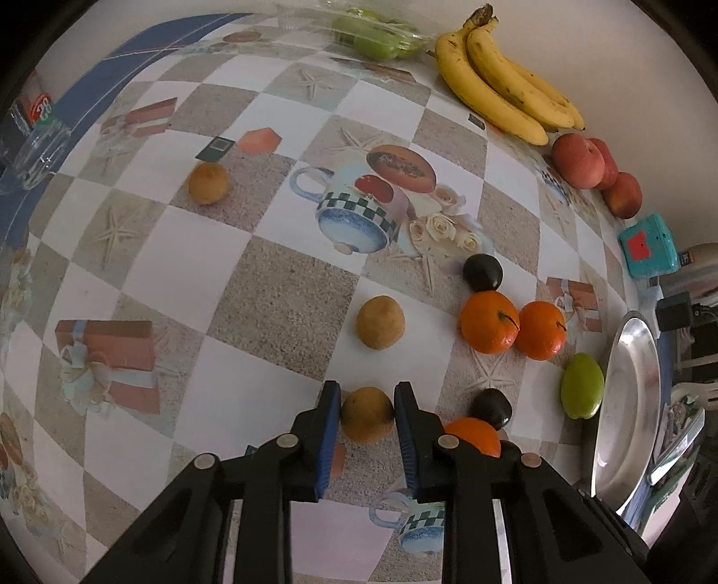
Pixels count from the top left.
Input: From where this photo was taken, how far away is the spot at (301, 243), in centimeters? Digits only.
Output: 15.0
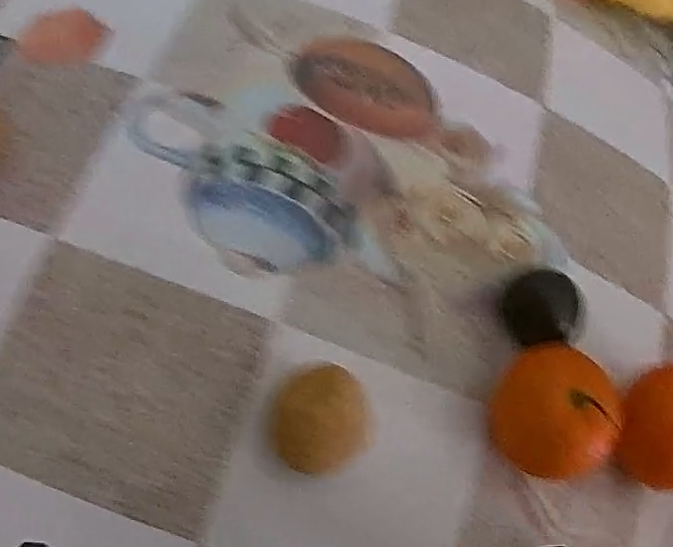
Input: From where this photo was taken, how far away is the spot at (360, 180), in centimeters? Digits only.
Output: 19.0
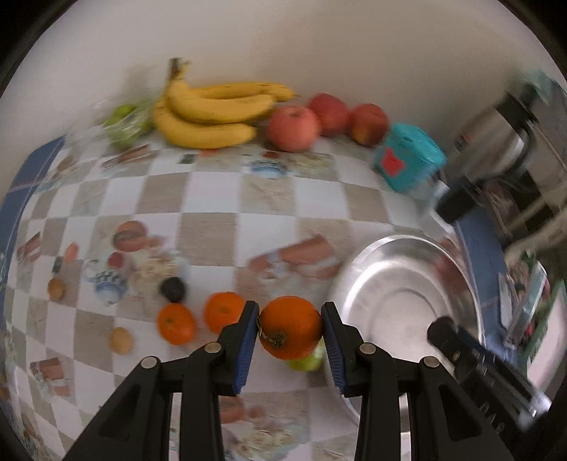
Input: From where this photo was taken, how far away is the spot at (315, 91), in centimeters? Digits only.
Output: 32.7
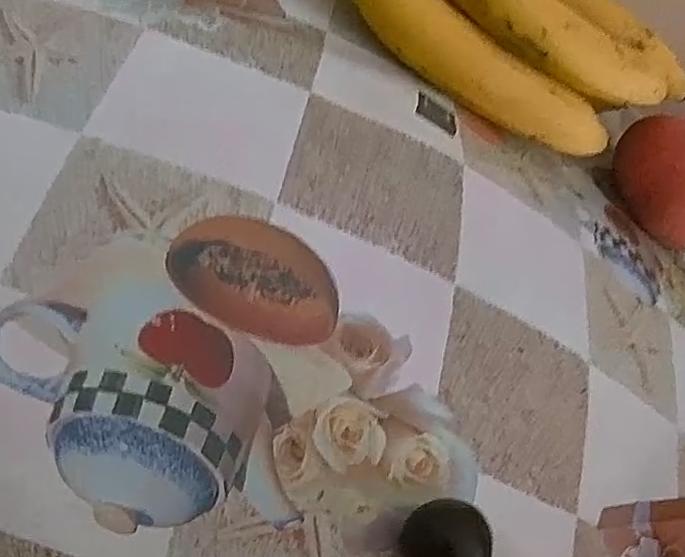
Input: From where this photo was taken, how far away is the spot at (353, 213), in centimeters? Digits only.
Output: 21.3
